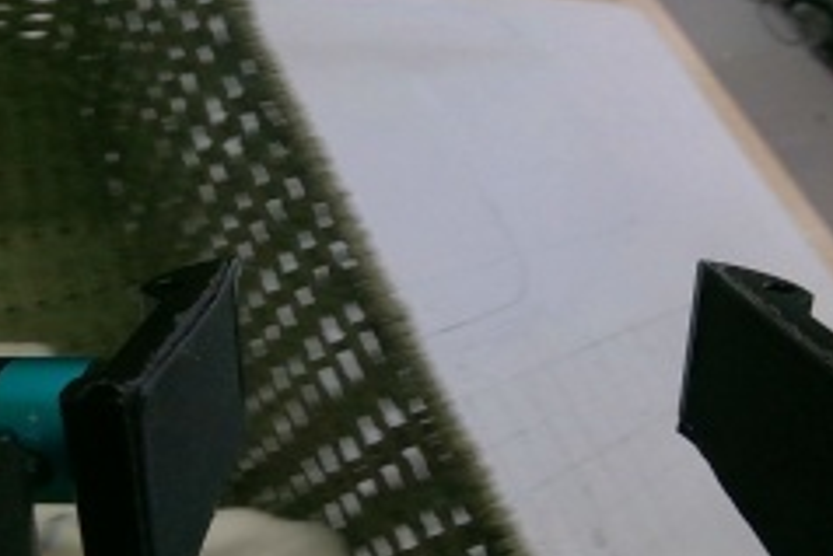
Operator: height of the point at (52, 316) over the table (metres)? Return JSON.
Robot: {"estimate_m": 0.000}
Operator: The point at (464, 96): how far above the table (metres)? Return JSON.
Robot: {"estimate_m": 0.000}
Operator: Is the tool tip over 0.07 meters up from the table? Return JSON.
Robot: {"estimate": true}
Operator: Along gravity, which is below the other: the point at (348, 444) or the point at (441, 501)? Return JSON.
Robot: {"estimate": "point at (348, 444)"}
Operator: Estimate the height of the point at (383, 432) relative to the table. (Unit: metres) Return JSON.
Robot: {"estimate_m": 0.095}
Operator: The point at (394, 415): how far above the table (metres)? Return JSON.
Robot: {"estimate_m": 0.100}
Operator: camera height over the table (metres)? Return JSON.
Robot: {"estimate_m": 0.241}
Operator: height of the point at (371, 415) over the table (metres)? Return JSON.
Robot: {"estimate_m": 0.094}
